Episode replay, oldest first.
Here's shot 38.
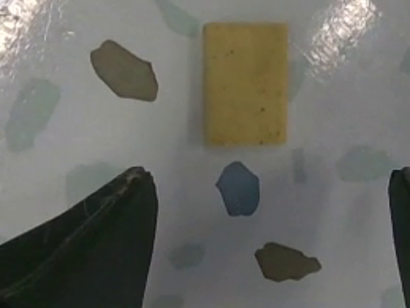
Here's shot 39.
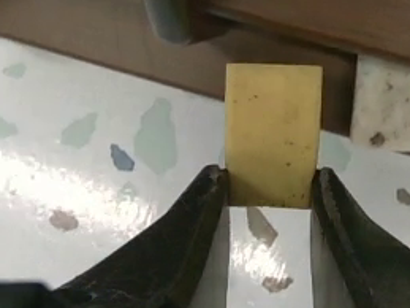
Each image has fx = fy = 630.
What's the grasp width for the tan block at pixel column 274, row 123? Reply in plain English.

A grasp on the tan block at pixel column 274, row 123 requires a jaw opening of about 2.2 cm.

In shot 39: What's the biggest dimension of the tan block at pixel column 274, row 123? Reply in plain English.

The physical length of the tan block at pixel column 274, row 123 comes to roughly 3.4 cm.

